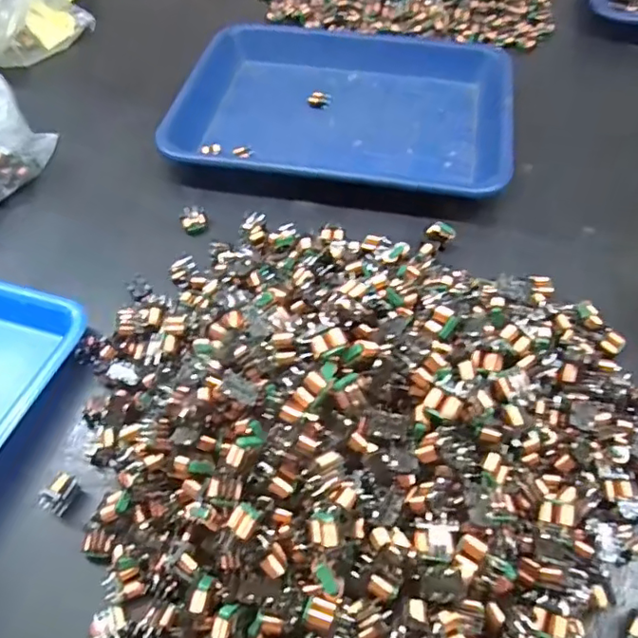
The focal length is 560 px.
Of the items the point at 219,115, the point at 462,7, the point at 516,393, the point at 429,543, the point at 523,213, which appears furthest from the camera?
the point at 462,7

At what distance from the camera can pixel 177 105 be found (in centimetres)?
58.0

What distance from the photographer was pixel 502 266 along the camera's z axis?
492mm

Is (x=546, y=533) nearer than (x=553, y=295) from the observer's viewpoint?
Yes

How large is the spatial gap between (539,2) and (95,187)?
586 mm

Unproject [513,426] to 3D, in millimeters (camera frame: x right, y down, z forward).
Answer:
(109, 60, 317)

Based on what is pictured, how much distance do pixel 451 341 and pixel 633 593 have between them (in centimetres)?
18.2

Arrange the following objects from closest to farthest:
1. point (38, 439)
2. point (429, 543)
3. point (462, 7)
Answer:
point (429, 543)
point (38, 439)
point (462, 7)

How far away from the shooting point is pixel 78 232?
602mm

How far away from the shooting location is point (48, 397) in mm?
407

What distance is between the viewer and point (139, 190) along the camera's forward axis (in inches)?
24.89

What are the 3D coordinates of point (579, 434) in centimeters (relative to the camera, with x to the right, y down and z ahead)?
(15.6, 6.9, 33.8)

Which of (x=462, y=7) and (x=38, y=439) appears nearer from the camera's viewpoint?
(x=38, y=439)

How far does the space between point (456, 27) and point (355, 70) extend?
0.139 m

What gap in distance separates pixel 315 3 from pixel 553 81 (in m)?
0.311

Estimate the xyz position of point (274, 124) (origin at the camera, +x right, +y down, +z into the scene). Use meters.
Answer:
(-0.047, -0.207, 0.603)

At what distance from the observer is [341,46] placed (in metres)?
0.672

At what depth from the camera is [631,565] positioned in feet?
1.128

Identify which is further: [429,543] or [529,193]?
[529,193]

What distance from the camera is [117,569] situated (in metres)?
0.331

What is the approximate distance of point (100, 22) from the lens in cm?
74.6

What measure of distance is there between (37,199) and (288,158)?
0.835 feet

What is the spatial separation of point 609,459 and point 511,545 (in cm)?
11.4
